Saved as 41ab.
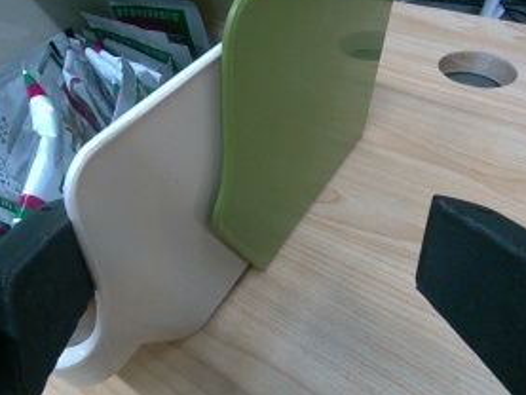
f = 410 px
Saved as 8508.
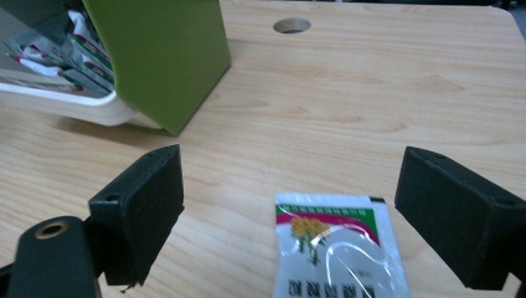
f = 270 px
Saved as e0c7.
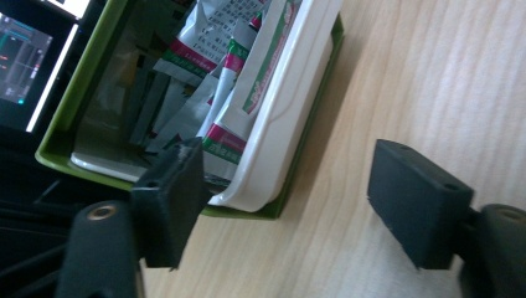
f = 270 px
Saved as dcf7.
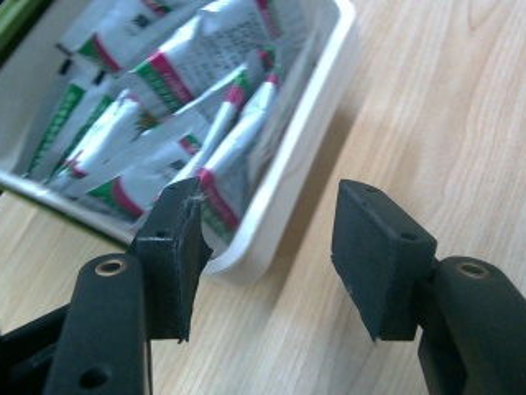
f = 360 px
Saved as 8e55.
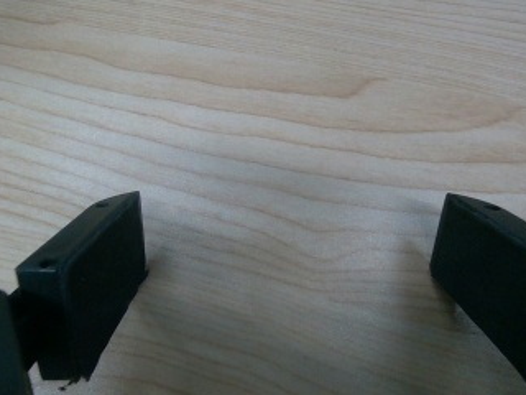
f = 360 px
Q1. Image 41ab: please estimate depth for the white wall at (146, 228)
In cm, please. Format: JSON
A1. {"value_cm": 9.1}

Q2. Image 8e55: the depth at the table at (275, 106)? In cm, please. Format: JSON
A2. {"value_cm": 12.8}

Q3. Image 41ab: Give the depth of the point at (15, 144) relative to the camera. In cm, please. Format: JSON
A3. {"value_cm": 16.9}

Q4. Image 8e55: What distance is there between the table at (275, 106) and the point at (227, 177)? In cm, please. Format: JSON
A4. {"value_cm": 3.3}

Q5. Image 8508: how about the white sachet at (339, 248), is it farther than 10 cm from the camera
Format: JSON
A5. {"value": true}

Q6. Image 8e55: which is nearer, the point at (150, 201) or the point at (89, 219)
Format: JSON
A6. {"value": "point at (89, 219)"}

